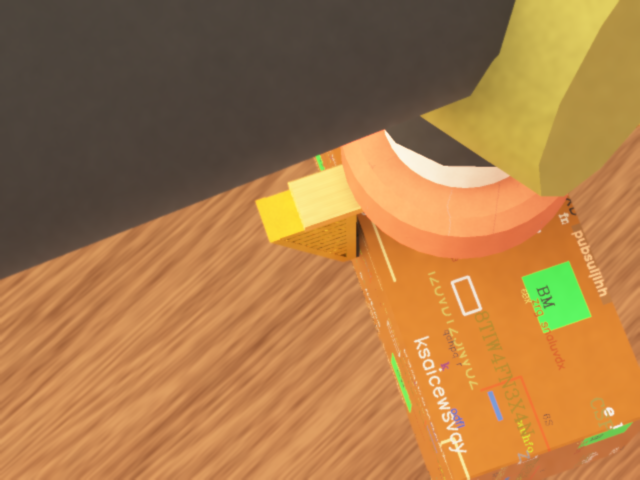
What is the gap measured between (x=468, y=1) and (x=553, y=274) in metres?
0.243

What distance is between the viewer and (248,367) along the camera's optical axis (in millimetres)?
1781

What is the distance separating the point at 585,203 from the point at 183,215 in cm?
44.4

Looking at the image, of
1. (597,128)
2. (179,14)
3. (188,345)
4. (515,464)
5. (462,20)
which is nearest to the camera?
(179,14)

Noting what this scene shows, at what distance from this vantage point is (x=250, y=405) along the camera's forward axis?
5.770 feet

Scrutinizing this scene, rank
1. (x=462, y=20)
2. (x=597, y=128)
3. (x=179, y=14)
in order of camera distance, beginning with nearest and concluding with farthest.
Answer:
(x=179, y=14) → (x=462, y=20) → (x=597, y=128)

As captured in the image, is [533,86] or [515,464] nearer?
[533,86]

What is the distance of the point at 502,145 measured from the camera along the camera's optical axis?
374 millimetres

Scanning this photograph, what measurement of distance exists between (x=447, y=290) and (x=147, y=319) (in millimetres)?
1263

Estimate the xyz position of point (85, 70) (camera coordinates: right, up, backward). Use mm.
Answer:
(-36, 26, -263)

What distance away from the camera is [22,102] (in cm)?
25.3

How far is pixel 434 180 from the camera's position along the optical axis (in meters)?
0.498

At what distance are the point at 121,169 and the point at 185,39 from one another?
0.024 meters

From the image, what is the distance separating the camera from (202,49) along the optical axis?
0.282 meters

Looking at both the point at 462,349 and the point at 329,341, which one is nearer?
the point at 462,349

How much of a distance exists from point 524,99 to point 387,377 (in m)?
1.425

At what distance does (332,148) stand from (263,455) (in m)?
1.417

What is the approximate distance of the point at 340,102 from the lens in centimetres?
31.8

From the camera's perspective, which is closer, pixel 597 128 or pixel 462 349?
pixel 597 128

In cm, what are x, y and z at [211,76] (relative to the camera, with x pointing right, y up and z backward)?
(-1.8, 2.7, -28.4)

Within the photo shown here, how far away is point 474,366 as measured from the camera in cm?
56.1

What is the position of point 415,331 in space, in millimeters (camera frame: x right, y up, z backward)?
(32, -30, -565)

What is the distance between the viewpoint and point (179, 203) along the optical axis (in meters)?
0.300
